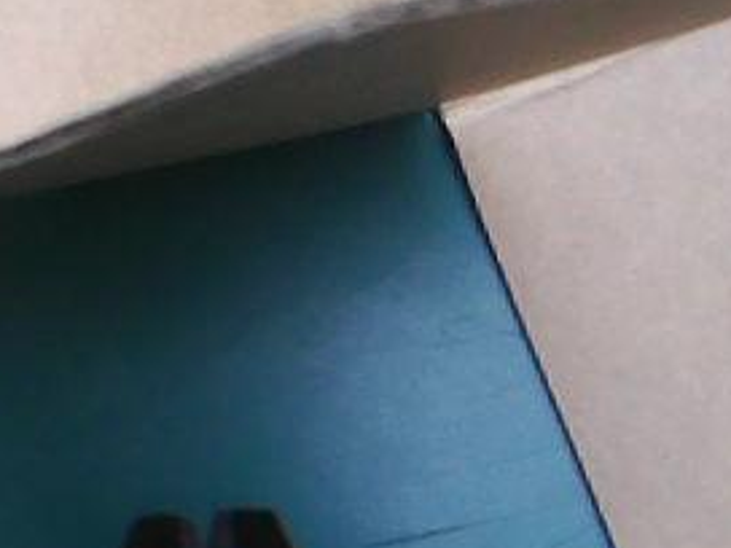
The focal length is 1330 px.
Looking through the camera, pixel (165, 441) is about 18.4 cm away.
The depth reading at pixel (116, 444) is 18.3 cm.
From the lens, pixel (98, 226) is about 18.6 cm away.
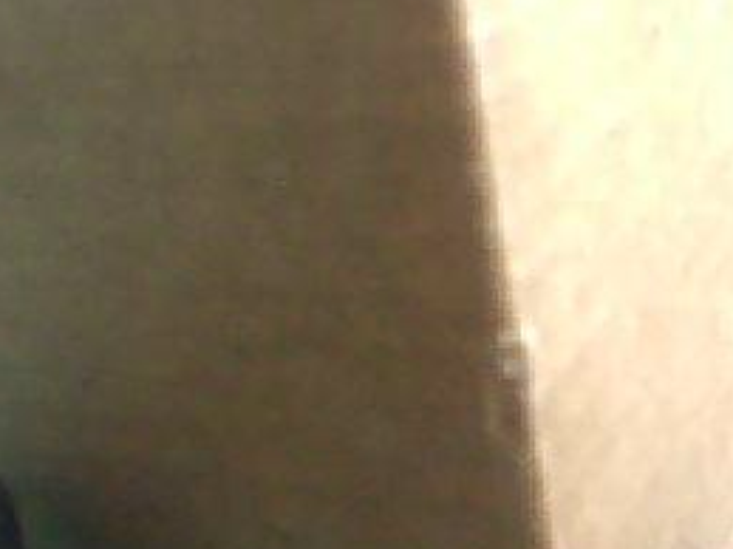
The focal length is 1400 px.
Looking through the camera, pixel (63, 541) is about 12.5 cm away.
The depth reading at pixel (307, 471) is 10.8 cm.
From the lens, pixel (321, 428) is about 10.6 cm away.
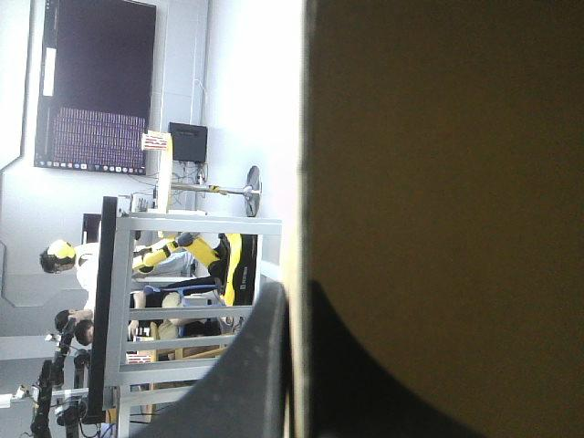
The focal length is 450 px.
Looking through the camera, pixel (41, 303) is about 500.0 cm away.
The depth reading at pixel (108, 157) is 534.4 cm.
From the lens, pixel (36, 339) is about 489.5 cm away.
